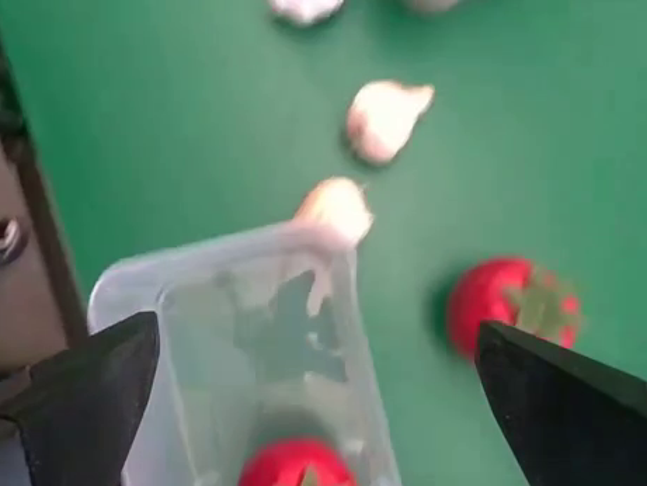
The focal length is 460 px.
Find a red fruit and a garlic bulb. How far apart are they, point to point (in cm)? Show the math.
Red fruit: at (298, 475), depth ≈ 24.4 cm
Garlic bulb: at (388, 107), depth ≈ 28.1 cm
Difference in the image plane ≈ 21.7 cm
Depth difference = 28.1 - 24.4 = 3.7 cm
Straight-line distance = sqrt(difference in the image plane^2 + depth difference^2) = sqrt(21.7^2 + 3.7^2) = 22.0 cm
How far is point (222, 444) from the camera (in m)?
0.31
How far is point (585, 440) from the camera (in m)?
0.07
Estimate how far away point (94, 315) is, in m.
0.23
